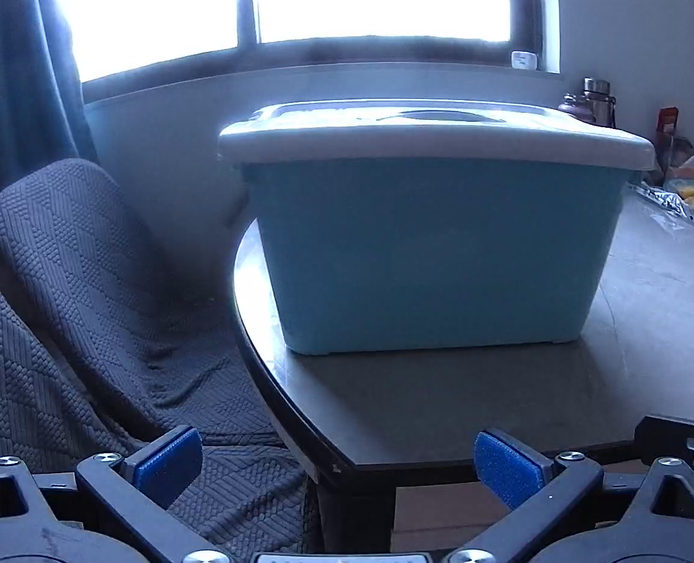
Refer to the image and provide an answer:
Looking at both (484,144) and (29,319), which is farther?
(29,319)

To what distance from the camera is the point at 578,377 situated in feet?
1.095

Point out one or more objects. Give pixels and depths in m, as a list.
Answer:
- grey table (667, 352): 0.353 m
- grey-white lid (432, 138): 0.267 m
- light blue storage box (432, 250): 0.319 m

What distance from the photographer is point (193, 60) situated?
102.0 cm

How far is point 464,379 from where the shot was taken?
1.121 feet

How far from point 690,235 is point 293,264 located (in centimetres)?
72.0

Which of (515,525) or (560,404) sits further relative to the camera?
(560,404)

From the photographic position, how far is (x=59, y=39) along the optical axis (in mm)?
813

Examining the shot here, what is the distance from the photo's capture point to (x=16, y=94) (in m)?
0.786

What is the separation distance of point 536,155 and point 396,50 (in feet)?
3.088

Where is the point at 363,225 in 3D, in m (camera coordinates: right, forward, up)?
(0.011, 0.309, 0.038)

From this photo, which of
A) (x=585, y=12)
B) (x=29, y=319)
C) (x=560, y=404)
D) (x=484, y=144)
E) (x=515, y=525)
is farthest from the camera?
(x=585, y=12)

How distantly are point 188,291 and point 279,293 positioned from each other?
33.73 inches

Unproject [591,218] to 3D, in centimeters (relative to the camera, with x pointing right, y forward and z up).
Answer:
(18.3, 30.4, 5.1)

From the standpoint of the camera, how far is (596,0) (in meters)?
0.830

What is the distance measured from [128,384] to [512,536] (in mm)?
774

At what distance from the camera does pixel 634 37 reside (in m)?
0.854

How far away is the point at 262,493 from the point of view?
1.916 feet
